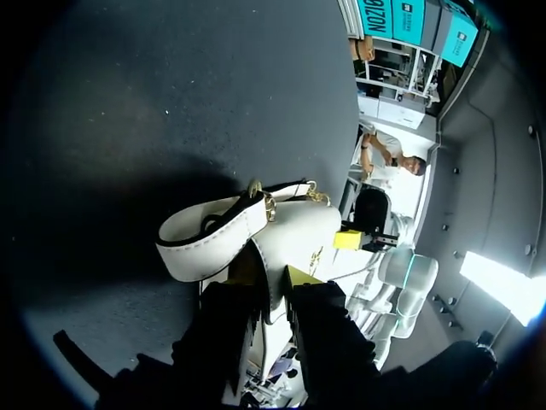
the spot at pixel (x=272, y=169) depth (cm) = 15.5
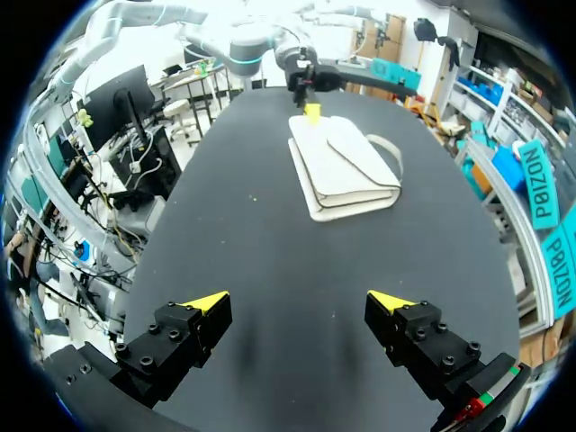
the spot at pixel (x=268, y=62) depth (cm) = 215.6
